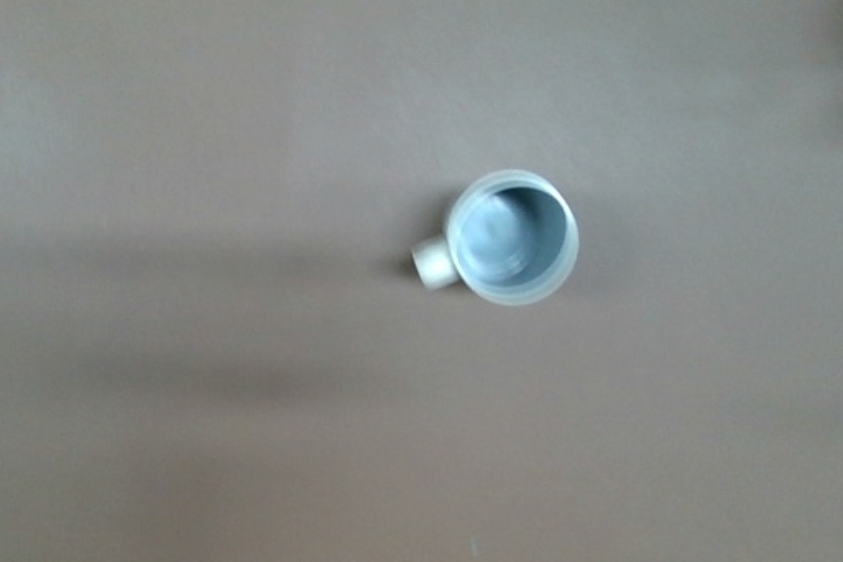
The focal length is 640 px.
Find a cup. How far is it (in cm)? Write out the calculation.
Pixel: (508, 244)
Endpoints: (455, 202), (548, 295)
Apparent size = √((548 - 455)² + (295 - 202)²) = 132 px
Real size ≈ 10.4 cm
Depth = focal length × real size / apparent size = 640 × 10.4 / 132 = 50.4 cm
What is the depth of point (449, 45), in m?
0.48
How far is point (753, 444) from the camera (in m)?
0.55
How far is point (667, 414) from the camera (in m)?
0.55
